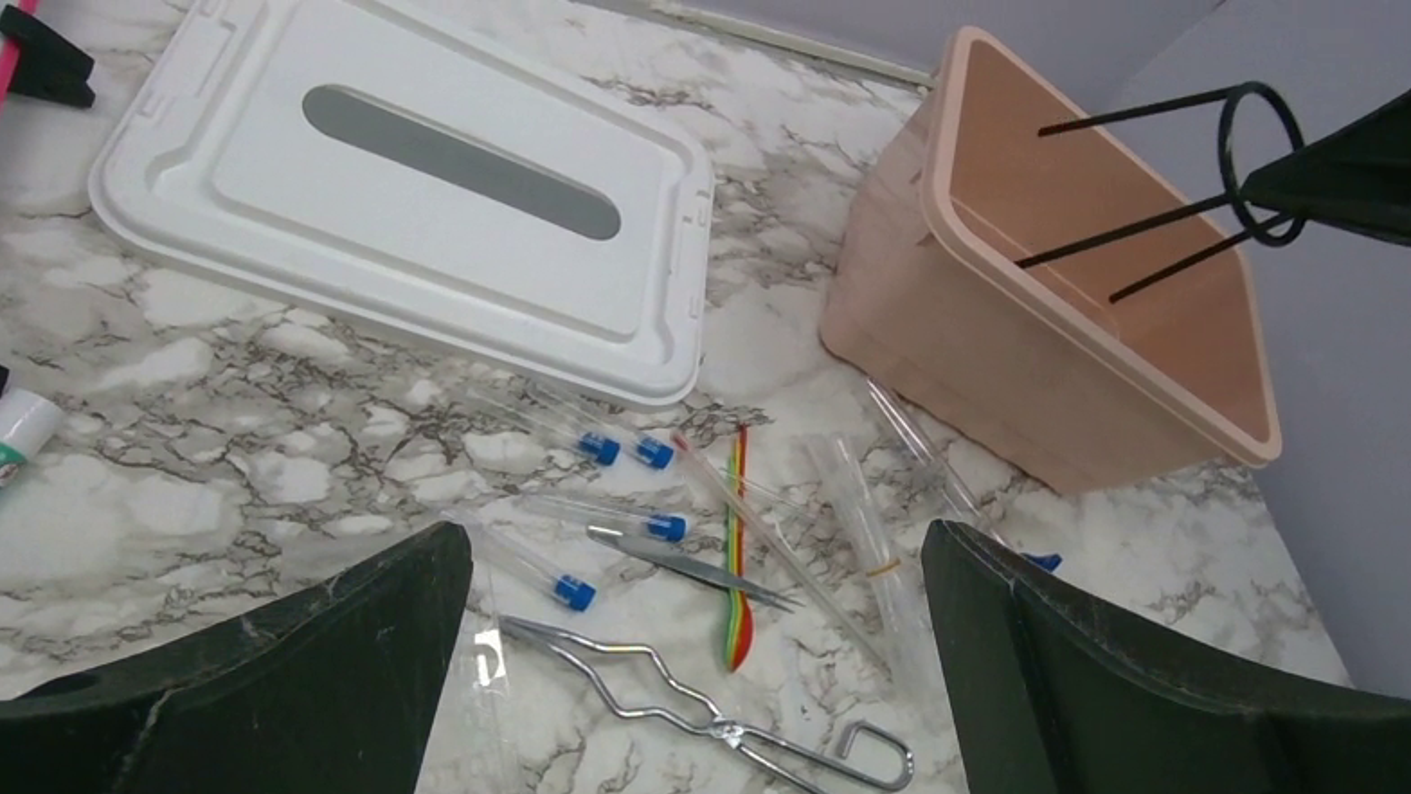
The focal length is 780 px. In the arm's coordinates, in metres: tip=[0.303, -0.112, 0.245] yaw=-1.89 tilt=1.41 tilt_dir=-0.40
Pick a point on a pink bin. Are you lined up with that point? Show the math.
Pink bin: at (1104, 391)
Spot straight below the gripper: (454, 725)
Error right in the image ≈ 0.321 m
Error up in the image ≈ 0.197 m
Image right, in the arm's axes = (cos(yaw), sin(yaw)) = (cos(-1.89), sin(-1.89)) = (-0.314, -0.949)
Image up, in the arm's axes = (-sin(yaw), cos(yaw)) = (0.949, -0.314)
Move = error right × image right + error up × image up = 0.321 × (-0.314, -0.949) + 0.197 × (0.949, -0.314) = (0.086, -0.366) m
Target = tip + move = (0.303, -0.112) + (0.086, -0.366) = (0.389, -0.478) m
Distance to move = √(0.086² + (-0.366)²) = 0.376 m
Lined up (within 0.02 m)? 0.376 ≥ 0.02, so no
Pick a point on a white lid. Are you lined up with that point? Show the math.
White lid: at (357, 162)
Spot straight below the gripper: (454, 725)
Error right in the image ≈ -0.098 m
Error up in the image ≈ 0.258 m
Image right, in the arm's axes = (cos(yaw), sin(yaw)) = (cos(-1.89), sin(-1.89)) = (-0.314, -0.949)
Image up, in the arm's axes = (-sin(yaw), cos(yaw)) = (0.949, -0.314)
Move = error right × image right + error up × image up = -0.098 × (-0.314, -0.949) + 0.258 × (0.949, -0.314) = (0.276, 0.012) m
Target = tip + move = (0.303, -0.112) + (0.276, 0.012) = (0.579, -0.100) m
Distance to move = √(0.276² + 0.012²) = 0.276 m
Lined up (within 0.02 m)? 0.276 ≥ 0.02, so no
